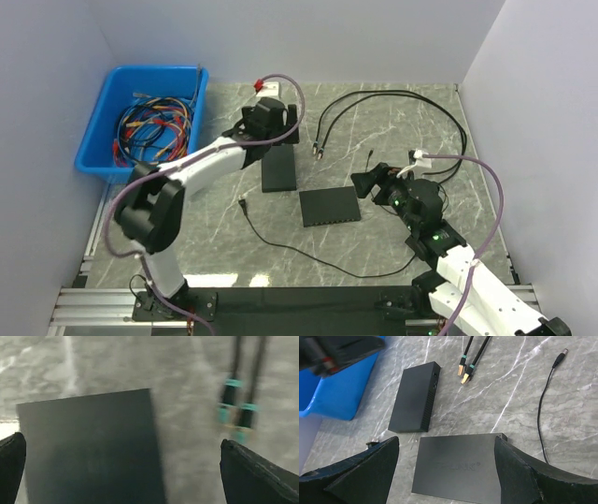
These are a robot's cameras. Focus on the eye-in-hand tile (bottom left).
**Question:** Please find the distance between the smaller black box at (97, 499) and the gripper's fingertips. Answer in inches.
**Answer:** 4.3 inches away.

